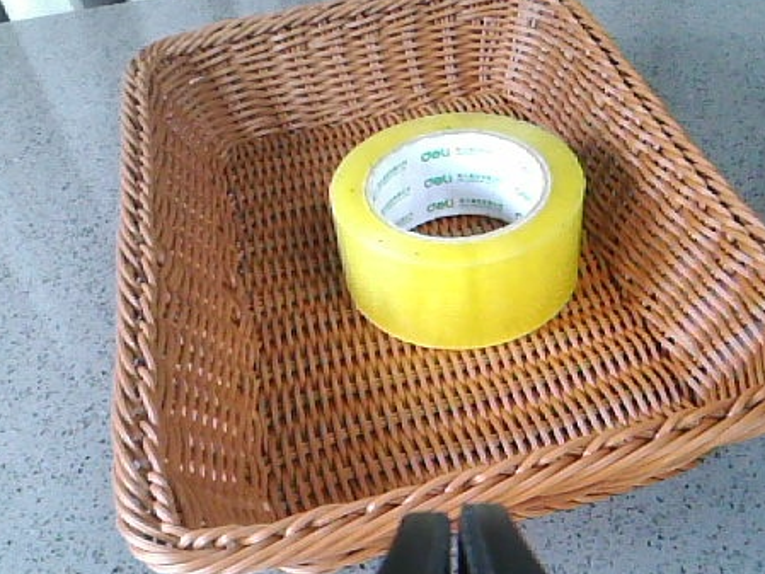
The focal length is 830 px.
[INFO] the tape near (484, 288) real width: 4 inches.
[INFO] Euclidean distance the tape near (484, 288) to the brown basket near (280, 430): 4 inches.
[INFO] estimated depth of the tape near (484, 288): 13 inches.
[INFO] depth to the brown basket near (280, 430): 13 inches.
